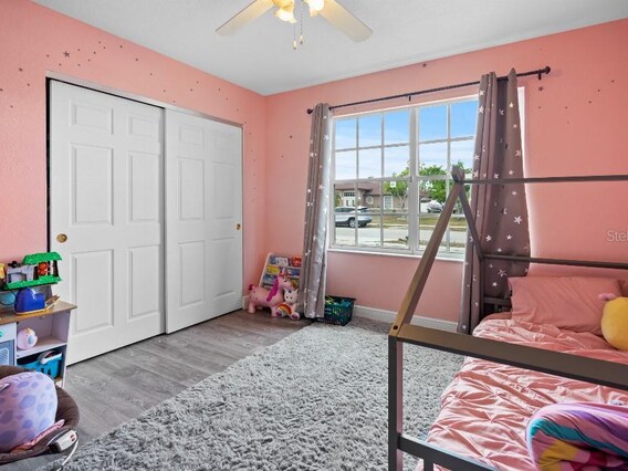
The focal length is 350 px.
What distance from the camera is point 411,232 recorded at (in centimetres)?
334

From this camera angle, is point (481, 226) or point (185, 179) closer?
point (481, 226)

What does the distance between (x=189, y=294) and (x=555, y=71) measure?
3.58 m

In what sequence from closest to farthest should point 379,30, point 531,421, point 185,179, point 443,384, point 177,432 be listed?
point 531,421, point 177,432, point 443,384, point 379,30, point 185,179

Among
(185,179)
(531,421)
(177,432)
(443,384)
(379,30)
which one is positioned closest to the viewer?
(531,421)

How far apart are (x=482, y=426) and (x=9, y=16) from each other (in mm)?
3319

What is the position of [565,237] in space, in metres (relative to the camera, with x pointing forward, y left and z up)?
(2.59, -1.88, -0.01)

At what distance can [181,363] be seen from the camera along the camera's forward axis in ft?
8.42

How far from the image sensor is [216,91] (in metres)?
3.53

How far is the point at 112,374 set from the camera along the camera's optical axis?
2403 mm

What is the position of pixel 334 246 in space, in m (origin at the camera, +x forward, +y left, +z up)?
(3.81, -0.22, -0.11)

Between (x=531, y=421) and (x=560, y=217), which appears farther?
(x=560, y=217)

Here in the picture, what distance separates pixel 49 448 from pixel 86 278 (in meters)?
1.58

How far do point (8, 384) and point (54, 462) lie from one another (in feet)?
1.34

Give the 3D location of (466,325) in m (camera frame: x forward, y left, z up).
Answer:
(2.75, -1.21, -0.71)

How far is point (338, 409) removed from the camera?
193cm

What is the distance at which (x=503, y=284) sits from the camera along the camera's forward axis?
8.82ft

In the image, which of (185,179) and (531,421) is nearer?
(531,421)

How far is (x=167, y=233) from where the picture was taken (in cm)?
312

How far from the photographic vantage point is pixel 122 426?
1.81m

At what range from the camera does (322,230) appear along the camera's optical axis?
355cm

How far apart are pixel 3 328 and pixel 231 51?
251cm

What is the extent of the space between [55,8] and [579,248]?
4.00 m
